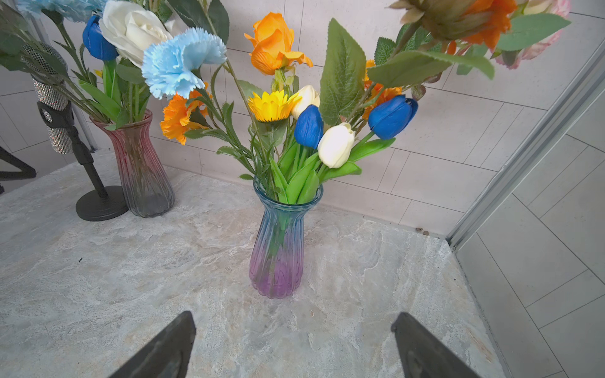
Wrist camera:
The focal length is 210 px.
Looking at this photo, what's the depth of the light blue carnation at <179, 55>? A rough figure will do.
Roughly 17 cm.
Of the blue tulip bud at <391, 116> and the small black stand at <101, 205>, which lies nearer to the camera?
Looks like the blue tulip bud.
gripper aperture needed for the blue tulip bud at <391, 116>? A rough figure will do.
Just about 3 cm.
